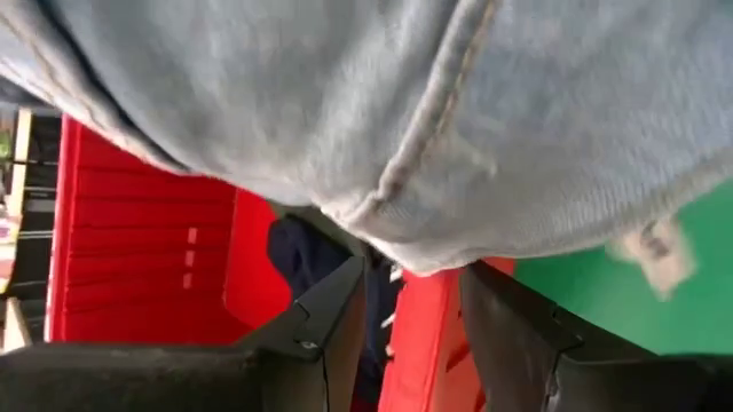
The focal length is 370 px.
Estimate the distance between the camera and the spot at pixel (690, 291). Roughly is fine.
The camera is 24 centimeters from the spot at pixel (690, 291).
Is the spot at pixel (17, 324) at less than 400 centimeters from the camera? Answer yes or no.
yes
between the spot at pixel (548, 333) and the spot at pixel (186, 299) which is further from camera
I'd go with the spot at pixel (186, 299).
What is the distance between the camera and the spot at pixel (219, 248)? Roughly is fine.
Estimated at 52 centimeters.
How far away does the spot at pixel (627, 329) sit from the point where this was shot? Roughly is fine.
Looks like 26 centimeters.
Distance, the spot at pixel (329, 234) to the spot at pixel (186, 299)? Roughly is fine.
About 27 centimeters.
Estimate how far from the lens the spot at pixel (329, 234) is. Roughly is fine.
35 centimeters from the camera.
